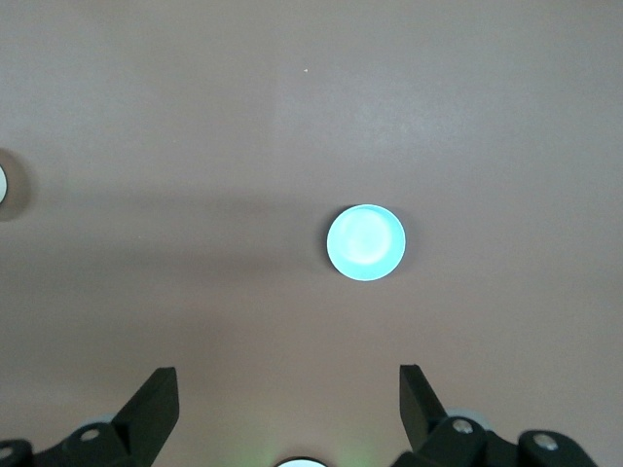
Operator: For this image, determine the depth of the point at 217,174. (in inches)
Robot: The point at 217,174 is at a depth of 23.3 in.
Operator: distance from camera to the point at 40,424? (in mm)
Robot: From the lens, the point at 40,424 is about 689 mm away.
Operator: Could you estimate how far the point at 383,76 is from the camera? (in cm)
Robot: The distance from the camera to the point at 383,76 is 55.6 cm.
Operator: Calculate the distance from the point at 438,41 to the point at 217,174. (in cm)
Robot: The point at 217,174 lies at a distance from the point at 438,41 of about 38.5 cm.
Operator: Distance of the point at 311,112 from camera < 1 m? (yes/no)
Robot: Yes.
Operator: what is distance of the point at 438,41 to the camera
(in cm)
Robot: The distance between the lens and the point at 438,41 is 54.4 cm.
